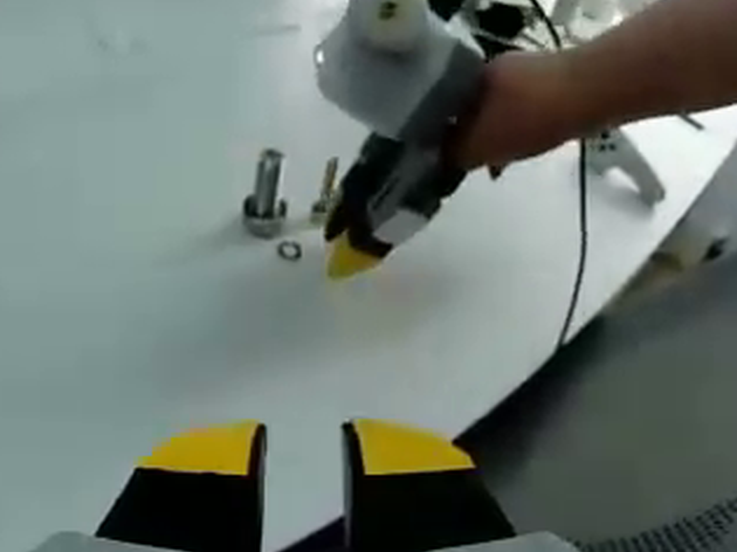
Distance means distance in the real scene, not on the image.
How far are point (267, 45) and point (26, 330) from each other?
50.2cm

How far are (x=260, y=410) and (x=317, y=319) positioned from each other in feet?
0.264

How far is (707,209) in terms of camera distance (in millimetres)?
1895

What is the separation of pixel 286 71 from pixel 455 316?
0.380 meters

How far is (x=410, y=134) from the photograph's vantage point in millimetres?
253

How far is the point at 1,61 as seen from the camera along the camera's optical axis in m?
0.448

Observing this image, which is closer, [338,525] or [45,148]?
[338,525]

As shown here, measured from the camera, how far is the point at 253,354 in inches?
12.12

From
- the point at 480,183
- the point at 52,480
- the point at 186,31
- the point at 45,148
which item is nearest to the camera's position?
the point at 52,480

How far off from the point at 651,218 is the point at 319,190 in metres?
0.427

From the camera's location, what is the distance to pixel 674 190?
635 millimetres

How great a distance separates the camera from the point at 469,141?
0.263 meters

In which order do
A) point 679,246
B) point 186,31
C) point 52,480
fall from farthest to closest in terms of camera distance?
point 679,246 > point 186,31 > point 52,480

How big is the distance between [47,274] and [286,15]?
592 mm

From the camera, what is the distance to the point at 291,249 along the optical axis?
1.232 feet

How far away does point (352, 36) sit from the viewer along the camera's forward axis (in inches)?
8.45

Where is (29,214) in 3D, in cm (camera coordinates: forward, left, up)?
(32.3, 26.5, 4.2)

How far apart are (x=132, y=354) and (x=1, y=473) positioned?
0.375ft

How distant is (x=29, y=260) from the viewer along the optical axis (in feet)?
0.974

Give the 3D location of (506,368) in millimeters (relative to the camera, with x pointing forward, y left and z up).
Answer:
(351, -102, -69)

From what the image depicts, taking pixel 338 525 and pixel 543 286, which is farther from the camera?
pixel 543 286

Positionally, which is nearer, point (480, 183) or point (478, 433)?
point (478, 433)

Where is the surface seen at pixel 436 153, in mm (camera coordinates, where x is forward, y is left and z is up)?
(269, -39, 67)
